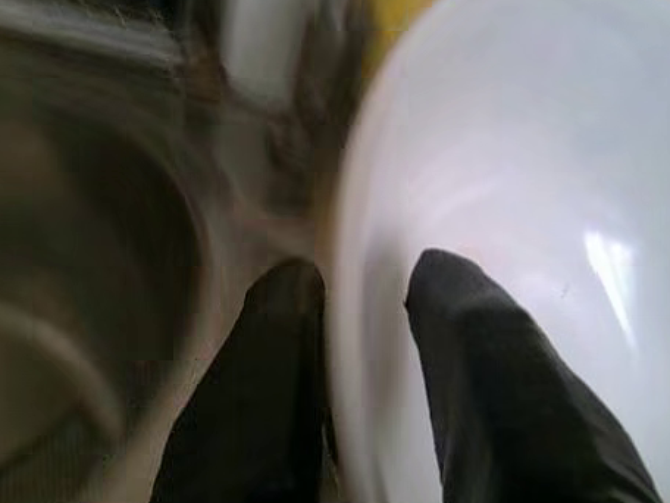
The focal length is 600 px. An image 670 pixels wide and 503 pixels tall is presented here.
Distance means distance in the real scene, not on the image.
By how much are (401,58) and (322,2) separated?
0.226m

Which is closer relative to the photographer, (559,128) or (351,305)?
(351,305)

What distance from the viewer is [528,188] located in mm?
145

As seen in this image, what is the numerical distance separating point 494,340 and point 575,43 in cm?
8.5

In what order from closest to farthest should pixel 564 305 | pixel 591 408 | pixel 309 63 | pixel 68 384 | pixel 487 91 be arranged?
pixel 591 408, pixel 487 91, pixel 564 305, pixel 309 63, pixel 68 384

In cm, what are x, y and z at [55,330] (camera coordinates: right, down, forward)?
(-18.1, 5.1, 38.1)

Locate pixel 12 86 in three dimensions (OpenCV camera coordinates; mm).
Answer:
(-188, -96, 337)

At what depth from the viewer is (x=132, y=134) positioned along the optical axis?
32.2 centimetres

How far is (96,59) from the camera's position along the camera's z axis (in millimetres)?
336

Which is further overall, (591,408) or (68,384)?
(68,384)

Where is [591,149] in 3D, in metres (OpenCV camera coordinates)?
(0.062, -0.025, 0.145)

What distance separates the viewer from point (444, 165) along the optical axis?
0.414 ft

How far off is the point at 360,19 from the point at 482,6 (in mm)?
214

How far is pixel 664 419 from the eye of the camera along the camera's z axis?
0.155 metres

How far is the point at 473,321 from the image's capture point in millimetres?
75

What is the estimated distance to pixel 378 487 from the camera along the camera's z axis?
6.8 cm

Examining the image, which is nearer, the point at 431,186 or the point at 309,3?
the point at 431,186

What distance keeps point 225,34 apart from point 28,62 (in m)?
0.119

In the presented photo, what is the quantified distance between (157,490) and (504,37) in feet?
0.333

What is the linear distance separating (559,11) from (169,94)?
26.7 centimetres

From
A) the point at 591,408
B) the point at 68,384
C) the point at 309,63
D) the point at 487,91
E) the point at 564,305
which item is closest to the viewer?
the point at 591,408

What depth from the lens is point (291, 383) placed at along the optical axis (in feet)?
0.209

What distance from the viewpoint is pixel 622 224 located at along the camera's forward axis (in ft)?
0.506
